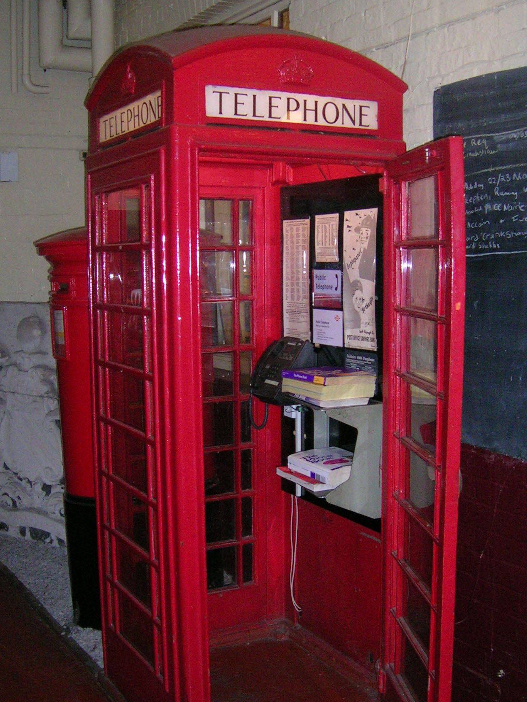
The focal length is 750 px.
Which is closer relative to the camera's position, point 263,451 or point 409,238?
point 409,238

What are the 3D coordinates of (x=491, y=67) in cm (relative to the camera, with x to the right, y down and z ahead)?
(86, -107, 287)

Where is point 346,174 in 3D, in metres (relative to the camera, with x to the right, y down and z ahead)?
(0.38, -0.82, 3.51)

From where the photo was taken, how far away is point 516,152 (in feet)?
9.10

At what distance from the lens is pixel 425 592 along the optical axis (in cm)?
274

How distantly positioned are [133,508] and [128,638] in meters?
0.65

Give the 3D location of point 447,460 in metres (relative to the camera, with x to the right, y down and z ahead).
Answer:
(0.61, 0.36, 2.47)

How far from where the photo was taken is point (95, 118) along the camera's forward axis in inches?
132

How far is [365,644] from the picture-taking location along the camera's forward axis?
360 centimetres

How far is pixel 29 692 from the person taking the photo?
3625 mm

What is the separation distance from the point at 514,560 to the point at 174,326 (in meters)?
1.59

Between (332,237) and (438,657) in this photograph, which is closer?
(438,657)

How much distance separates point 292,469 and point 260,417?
0.58 meters

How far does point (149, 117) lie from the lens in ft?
9.33

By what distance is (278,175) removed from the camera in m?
3.74

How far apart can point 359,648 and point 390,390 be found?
4.66 feet

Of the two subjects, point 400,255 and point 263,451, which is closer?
point 400,255

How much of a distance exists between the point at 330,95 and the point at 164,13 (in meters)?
2.93

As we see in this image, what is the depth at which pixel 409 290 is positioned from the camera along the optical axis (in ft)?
9.73

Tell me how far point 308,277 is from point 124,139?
112cm

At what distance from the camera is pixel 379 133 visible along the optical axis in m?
3.05

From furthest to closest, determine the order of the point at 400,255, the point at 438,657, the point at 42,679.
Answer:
the point at 42,679 > the point at 400,255 > the point at 438,657

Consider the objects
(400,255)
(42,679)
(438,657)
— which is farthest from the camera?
(42,679)
